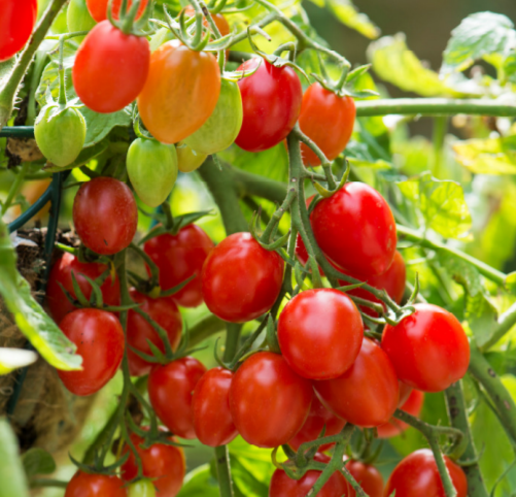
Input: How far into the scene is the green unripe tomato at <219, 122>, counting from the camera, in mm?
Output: 325mm
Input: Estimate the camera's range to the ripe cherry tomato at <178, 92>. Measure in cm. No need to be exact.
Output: 31cm
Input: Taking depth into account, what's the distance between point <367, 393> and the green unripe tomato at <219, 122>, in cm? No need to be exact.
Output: 12cm
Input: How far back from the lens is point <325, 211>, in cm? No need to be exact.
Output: 37cm
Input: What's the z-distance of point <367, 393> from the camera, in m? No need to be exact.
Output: 0.35m
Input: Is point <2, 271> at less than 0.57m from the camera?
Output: yes
